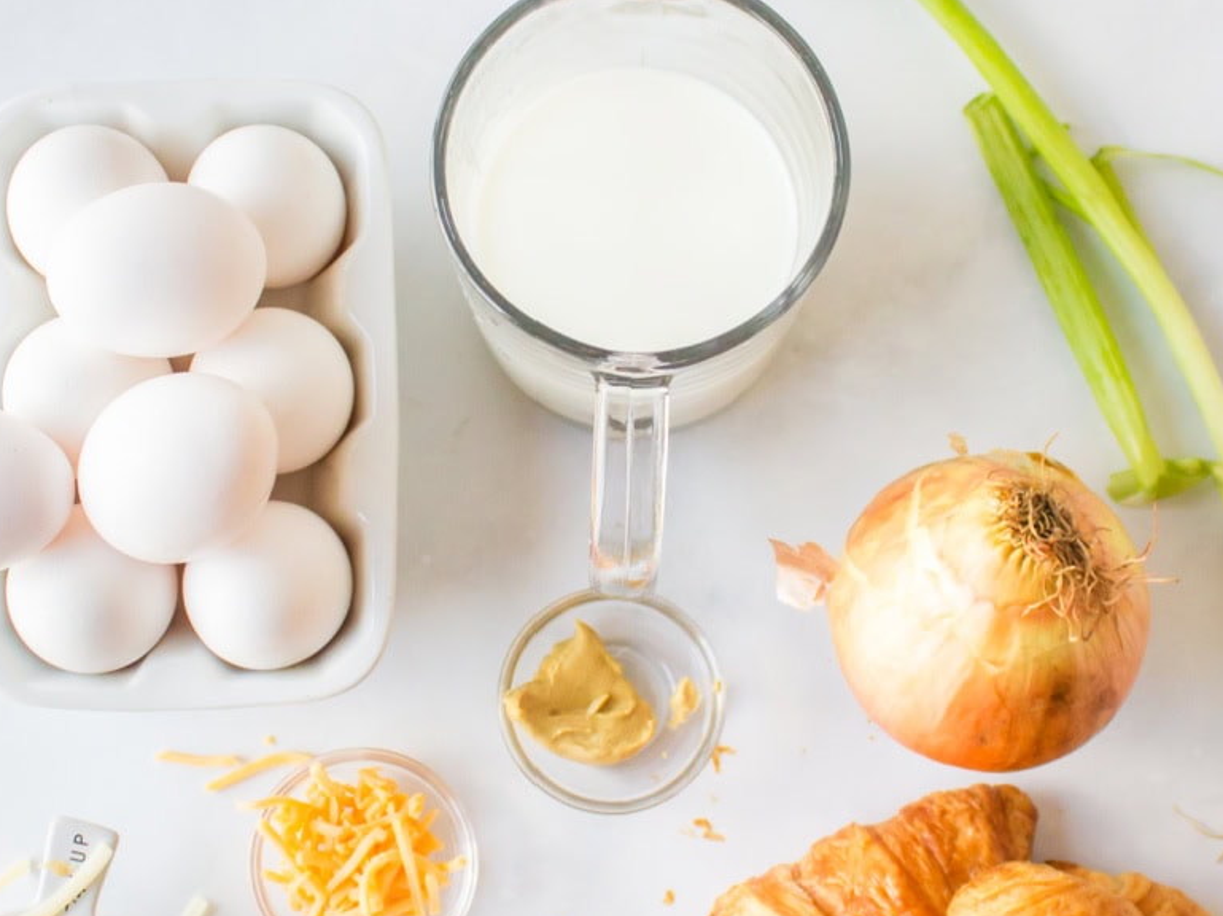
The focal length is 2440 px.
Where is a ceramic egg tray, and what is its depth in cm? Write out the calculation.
Position in the image: (322, 294)
Endpoints: (188, 83), (226, 702)
Span in pixels = sqrt((226 - 188)^2 + (702 - 83)^2) = 620 px
Physical span: about 16.1 cm
Distance from the camera = focal length * physical span / span in pixels = 2440 * 16.1 / 620 = 63.4 cm
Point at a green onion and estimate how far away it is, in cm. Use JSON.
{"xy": [1096, 341], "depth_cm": 68.4}
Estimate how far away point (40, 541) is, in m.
0.60
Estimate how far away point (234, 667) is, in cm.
62.9
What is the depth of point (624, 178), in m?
0.64
